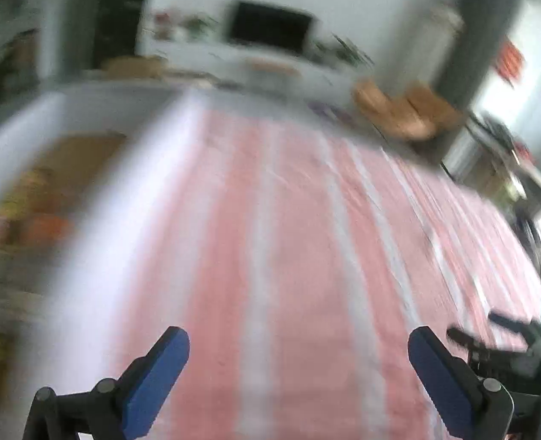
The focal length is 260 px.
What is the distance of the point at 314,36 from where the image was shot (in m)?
2.32

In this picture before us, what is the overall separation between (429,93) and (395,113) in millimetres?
642

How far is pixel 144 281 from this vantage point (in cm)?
24.1

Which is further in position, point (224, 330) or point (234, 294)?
point (234, 294)

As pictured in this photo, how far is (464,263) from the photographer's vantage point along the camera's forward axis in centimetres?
39.7

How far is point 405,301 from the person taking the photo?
0.30 metres

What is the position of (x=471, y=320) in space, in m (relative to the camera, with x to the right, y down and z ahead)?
(0.311, 0.147, 0.298)

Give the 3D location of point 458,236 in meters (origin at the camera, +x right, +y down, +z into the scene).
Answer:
(0.404, 0.023, 0.463)

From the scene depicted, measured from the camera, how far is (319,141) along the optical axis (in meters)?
0.58

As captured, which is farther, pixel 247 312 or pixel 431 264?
pixel 431 264

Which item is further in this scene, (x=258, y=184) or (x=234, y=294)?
(x=258, y=184)

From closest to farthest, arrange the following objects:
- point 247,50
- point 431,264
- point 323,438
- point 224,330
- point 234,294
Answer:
point 323,438 < point 224,330 < point 234,294 < point 431,264 < point 247,50

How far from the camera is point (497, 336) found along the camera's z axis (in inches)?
11.13

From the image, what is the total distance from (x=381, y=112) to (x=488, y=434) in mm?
2058

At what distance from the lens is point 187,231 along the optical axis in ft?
1.00

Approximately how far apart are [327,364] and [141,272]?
210mm

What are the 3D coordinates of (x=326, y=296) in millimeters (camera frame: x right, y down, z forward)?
(62, 84, 280)

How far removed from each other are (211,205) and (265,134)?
0.855 ft

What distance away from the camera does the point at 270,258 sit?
0.30 meters

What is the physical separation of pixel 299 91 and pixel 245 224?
8.736 ft

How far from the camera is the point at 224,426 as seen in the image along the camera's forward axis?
0.528 ft

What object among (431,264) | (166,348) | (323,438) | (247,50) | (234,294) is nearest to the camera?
(166,348)

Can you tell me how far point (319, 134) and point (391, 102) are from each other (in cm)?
183.4
